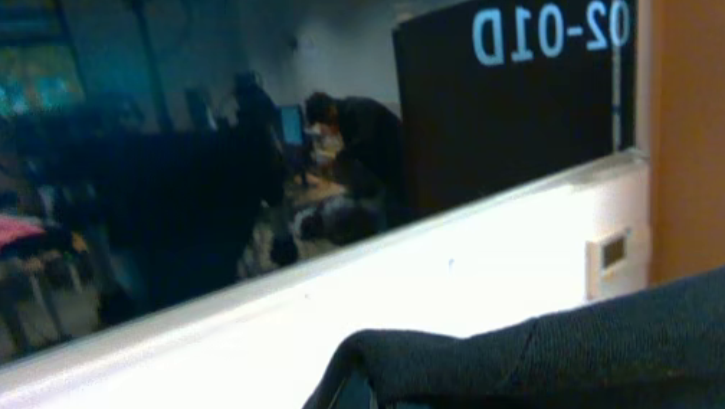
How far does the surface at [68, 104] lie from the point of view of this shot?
510 millimeters
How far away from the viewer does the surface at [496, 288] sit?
777 millimeters
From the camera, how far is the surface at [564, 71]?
852 millimeters
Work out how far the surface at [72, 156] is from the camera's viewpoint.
518 millimeters
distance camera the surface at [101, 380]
504 millimeters
